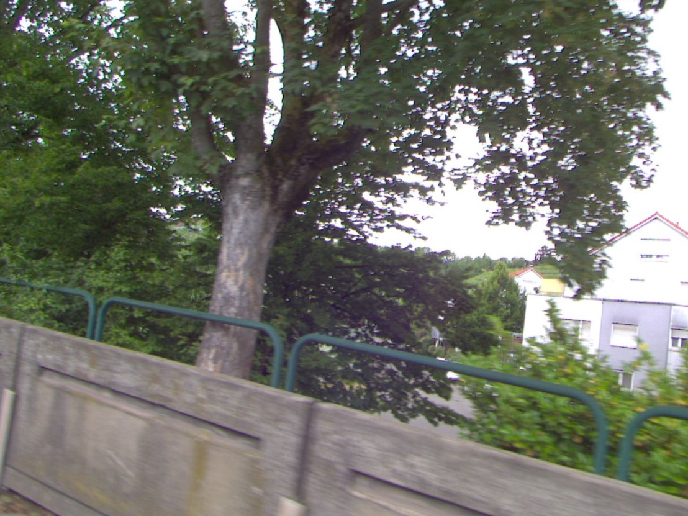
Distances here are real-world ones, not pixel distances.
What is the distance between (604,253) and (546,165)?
3.84 ft

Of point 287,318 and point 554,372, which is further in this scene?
point 287,318

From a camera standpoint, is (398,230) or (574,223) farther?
(398,230)

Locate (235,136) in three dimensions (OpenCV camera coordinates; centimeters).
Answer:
(-114, -125, 683)

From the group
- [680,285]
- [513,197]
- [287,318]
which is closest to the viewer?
[513,197]

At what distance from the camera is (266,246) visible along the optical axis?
690 centimetres

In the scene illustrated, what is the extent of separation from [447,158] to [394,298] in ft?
11.4

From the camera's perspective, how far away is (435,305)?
34.6 ft

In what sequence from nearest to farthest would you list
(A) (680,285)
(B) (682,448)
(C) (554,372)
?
(B) (682,448) < (C) (554,372) < (A) (680,285)

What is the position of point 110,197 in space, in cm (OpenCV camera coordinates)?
(-375, -93, 1053)

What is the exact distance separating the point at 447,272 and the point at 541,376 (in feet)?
17.0

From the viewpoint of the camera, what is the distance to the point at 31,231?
11.5m

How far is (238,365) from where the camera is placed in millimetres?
6547

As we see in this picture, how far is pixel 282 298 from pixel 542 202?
4190 millimetres

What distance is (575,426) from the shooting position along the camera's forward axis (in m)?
4.60

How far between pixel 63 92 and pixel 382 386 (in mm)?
6498

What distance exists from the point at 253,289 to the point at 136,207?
14.4ft

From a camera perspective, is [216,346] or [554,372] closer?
[554,372]

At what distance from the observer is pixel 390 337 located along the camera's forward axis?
10952 millimetres

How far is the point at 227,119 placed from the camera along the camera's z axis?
20.5ft

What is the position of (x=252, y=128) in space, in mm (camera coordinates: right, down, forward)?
(-952, -1320, 6797)

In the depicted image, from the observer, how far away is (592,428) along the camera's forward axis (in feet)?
15.5

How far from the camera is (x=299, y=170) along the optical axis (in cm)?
682
